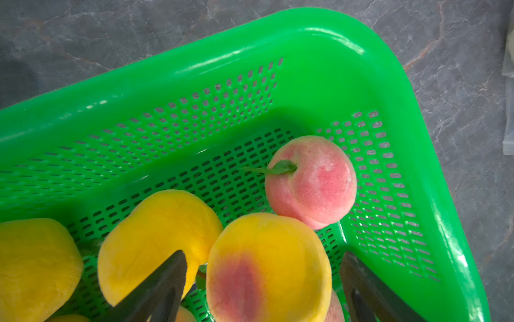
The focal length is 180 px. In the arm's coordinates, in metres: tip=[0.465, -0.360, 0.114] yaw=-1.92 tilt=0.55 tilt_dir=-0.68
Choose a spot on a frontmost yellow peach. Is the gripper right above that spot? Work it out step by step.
Frontmost yellow peach: pixel (270, 274)
Where the gripper would land: (261, 261)
Error right in the picture: about 0.003 m
Error up in the picture: about -0.002 m
Picture right, in the arm's axes = (cos(yaw), sin(yaw)) = (cos(-1.92), sin(-1.92)) = (-0.342, -0.940)
Picture up, in the arm's axes = (-sin(yaw), cos(yaw)) = (0.940, -0.342)
Move = error right * picture right + error up * picture up = 0.003 * (-0.342, -0.940) + (-0.002) * (0.940, -0.342) = (-0.003, -0.002) m
Goal = tip + move = (0.465, -0.360) + (-0.003, -0.002) = (0.462, -0.362) m
Distance to move = sqrt((-0.003)^2 + (-0.002)^2) = 0.004 m
Lined up (within 0.02 m)? 0.004 < 0.02, so yes
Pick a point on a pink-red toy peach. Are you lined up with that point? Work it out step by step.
Pink-red toy peach: pixel (311, 193)
Where the gripper would land: (261, 261)
Error right in the picture: about 0.039 m
Error up in the picture: about 0.029 m
Picture right, in the arm's axes = (cos(yaw), sin(yaw)) = (cos(-1.92), sin(-1.92)) = (-0.342, -0.940)
Picture up, in the arm's axes = (-sin(yaw), cos(yaw)) = (0.940, -0.342)
Move = error right * picture right + error up * picture up = 0.039 * (-0.342, -0.940) + 0.029 * (0.940, -0.342) = (0.014, -0.047) m
Goal = tip + move = (0.465, -0.360) + (0.014, -0.047) = (0.479, -0.407) m
Distance to move = sqrt(0.014^2 + (-0.047)^2) = 0.049 m
Lined up (within 0.02 m)? 0.049 >= 0.02, so no
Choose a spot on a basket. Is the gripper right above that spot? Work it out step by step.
Basket: pixel (197, 112)
Where the gripper would land: (261, 261)
Error right in the picture: about -0.037 m
Error up in the picture: about 0.082 m
Picture right, in the arm's axes = (cos(yaw), sin(yaw)) = (cos(-1.92), sin(-1.92)) = (-0.342, -0.940)
Picture up, in the arm's axes = (-sin(yaw), cos(yaw)) = (0.940, -0.342)
Move = error right * picture right + error up * picture up = -0.037 * (-0.342, -0.940) + 0.082 * (0.940, -0.342) = (0.090, 0.007) m
Goal = tip + move = (0.465, -0.360) + (0.090, 0.007) = (0.555, -0.353) m
Distance to move = sqrt(0.090^2 + 0.007^2) = 0.090 m
Lined up (within 0.02 m)? 0.090 >= 0.02, so no
